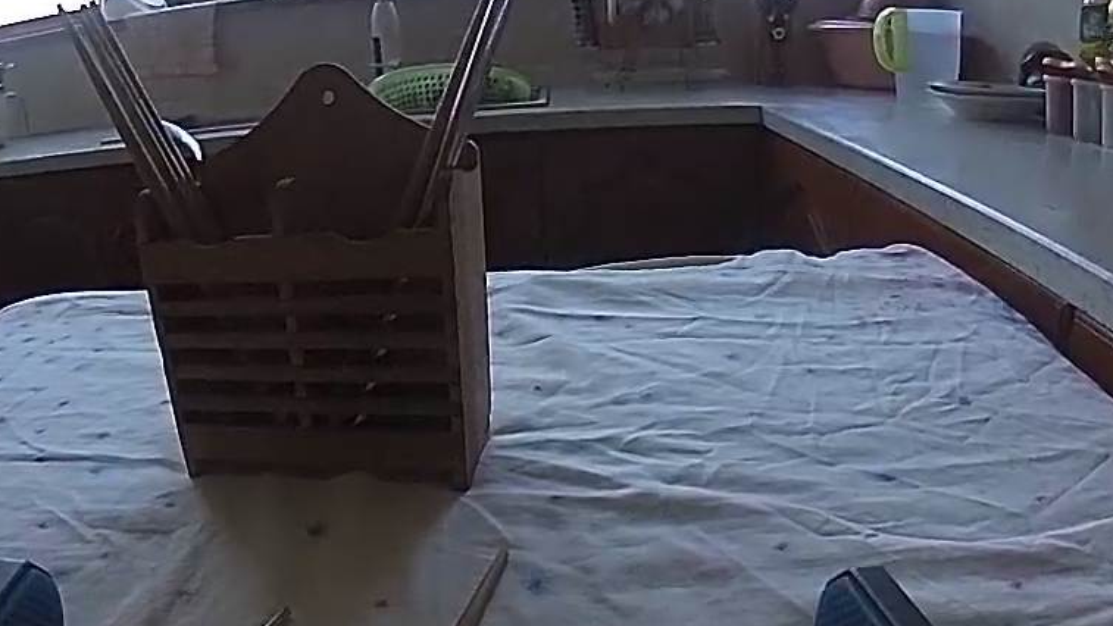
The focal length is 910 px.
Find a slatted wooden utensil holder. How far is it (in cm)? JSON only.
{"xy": [319, 341], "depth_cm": 39.0}
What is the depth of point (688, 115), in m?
1.363
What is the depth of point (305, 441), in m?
0.409
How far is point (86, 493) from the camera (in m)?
0.407
